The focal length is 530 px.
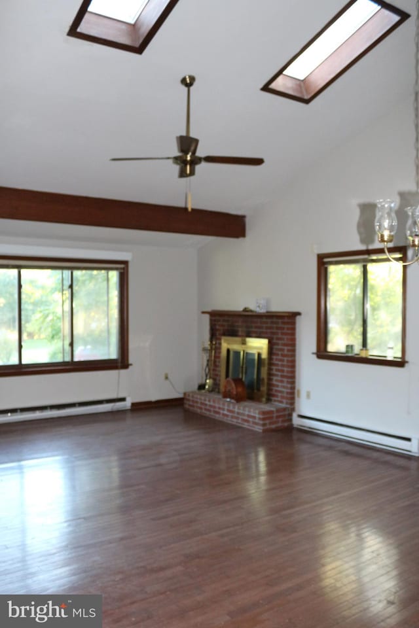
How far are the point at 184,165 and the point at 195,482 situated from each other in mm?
2572

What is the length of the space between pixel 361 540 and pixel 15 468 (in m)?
3.08

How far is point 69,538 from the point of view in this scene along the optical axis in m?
3.39

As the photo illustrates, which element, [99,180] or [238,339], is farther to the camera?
[238,339]

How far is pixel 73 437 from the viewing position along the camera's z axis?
5.89 metres

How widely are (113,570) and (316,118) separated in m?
4.44

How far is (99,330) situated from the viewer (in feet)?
24.2

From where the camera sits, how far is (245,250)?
7.34 metres

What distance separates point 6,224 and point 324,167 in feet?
12.3

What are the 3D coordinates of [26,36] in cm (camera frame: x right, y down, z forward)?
(-126, -191, 364)

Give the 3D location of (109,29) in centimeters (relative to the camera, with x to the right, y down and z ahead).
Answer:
(-73, -208, 386)

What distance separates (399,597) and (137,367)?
5429 millimetres

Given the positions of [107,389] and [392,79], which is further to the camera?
[107,389]

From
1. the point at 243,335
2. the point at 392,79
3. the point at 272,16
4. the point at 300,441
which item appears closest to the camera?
the point at 272,16

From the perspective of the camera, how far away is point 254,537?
3420 mm

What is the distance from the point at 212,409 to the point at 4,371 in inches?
106

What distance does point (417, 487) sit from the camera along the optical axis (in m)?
4.32

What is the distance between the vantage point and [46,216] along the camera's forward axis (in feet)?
18.8

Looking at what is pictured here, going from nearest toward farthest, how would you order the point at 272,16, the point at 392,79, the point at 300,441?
1. the point at 272,16
2. the point at 392,79
3. the point at 300,441

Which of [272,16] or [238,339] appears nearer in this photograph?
[272,16]

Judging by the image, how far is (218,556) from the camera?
3.16 metres

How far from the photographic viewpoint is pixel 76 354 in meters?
7.21

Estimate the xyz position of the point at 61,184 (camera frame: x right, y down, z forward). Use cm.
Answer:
(-156, -137, 558)
